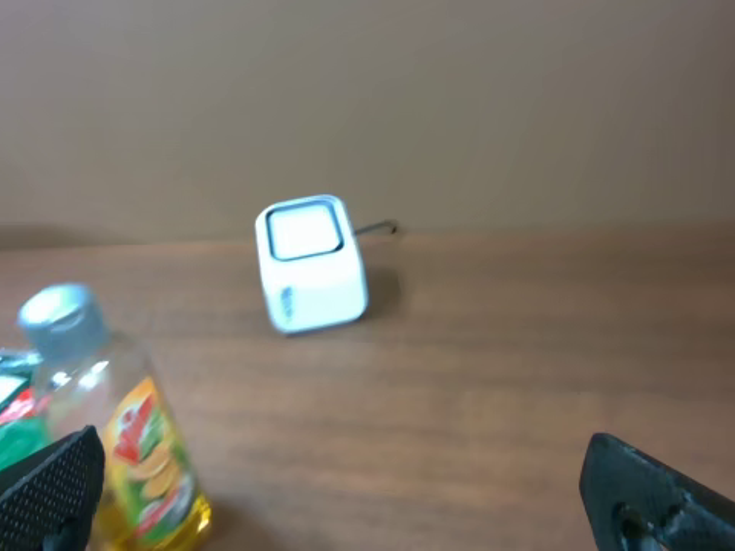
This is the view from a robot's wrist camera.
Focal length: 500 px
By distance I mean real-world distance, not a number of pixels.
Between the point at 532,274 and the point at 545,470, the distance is 9.6 inches.
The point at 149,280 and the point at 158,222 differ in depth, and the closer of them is the point at 149,280.
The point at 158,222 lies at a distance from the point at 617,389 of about 23.9 inches.
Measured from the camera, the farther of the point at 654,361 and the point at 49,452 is the point at 654,361.
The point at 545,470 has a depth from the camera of 11.8 inches.
